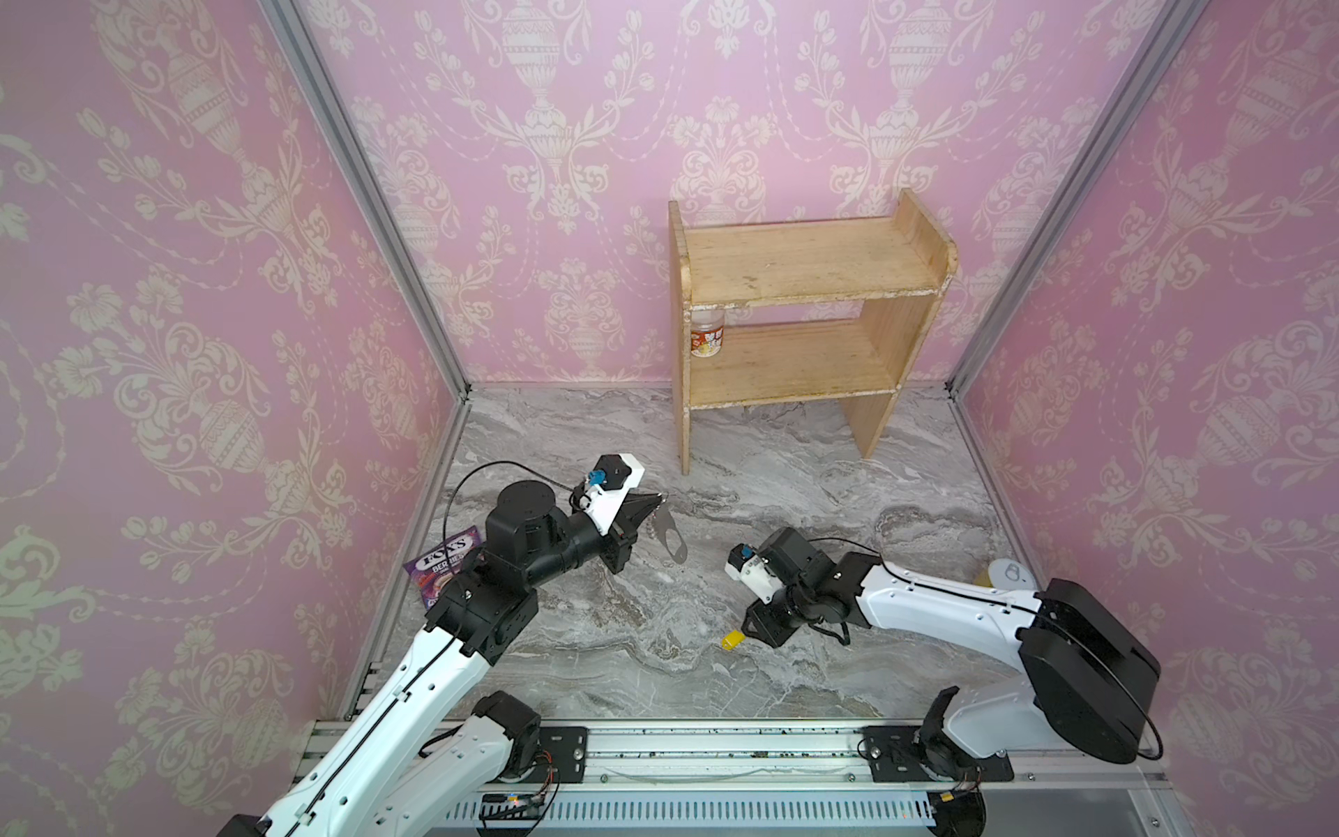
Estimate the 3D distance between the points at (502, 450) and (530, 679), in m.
0.49
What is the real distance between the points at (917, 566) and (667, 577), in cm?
45.3
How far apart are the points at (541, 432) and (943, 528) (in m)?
0.85
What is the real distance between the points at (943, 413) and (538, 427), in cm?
92.4
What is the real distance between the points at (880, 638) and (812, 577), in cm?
28.6
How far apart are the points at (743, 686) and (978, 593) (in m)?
0.43
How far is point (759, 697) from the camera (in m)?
0.80
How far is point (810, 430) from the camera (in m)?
1.15
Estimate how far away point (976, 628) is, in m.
0.49
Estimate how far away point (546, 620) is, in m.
0.88
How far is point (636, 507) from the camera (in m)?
0.63
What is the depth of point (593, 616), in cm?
88.4
